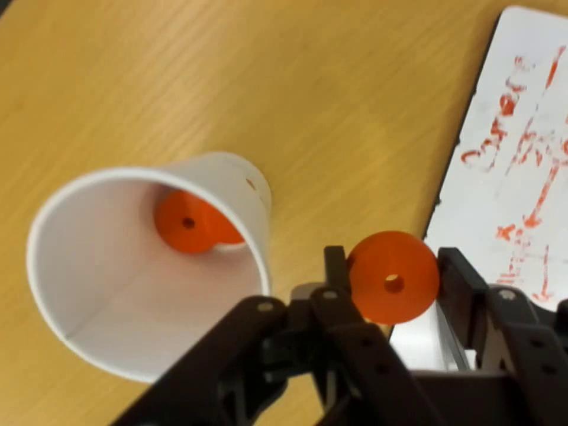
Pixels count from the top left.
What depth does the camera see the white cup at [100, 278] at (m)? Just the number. 0.194
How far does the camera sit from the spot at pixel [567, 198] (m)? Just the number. 0.231
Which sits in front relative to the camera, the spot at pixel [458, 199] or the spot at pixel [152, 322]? spot at pixel [152, 322]
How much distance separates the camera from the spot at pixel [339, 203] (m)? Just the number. 0.255
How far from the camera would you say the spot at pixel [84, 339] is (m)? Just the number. 0.176
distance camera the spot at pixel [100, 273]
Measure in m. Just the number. 0.195
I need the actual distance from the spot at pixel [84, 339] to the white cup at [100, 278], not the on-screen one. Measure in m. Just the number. 0.028
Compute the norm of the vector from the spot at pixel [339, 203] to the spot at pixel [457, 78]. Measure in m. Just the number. 0.093
